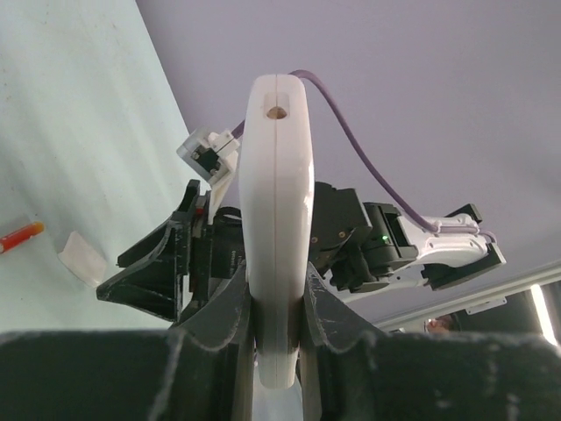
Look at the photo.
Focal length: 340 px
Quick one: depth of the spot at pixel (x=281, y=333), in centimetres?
about 11.0 centimetres
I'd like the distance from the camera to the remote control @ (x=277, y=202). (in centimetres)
about 7.9 centimetres
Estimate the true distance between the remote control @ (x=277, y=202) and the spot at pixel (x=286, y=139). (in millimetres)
about 15 millimetres
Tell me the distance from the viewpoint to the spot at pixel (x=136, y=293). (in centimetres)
about 30.6 centimetres
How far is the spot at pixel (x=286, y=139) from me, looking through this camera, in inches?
about 3.2 inches
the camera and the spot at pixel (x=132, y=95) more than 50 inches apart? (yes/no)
no
